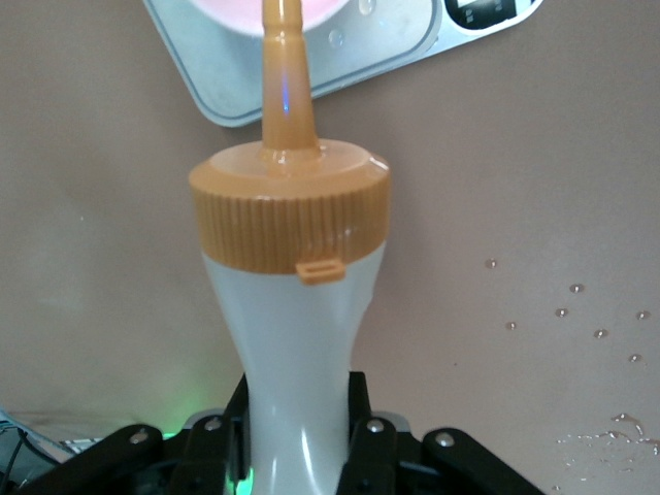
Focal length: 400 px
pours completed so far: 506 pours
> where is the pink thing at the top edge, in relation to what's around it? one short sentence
it's on the grey platform of the device with the small display.
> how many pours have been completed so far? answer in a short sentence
506 pours have been completed so far.
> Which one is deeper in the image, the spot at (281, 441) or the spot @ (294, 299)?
The spot at (281, 441)
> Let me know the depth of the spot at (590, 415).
About 383 mm
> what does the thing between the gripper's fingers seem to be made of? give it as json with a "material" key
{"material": "plastic"}
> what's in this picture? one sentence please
a black gripper holds a white squeeze bottle with an orange-tan nozzle cap over a brownish surface dotted with clear droplets, with a grey device with a small display at the top.
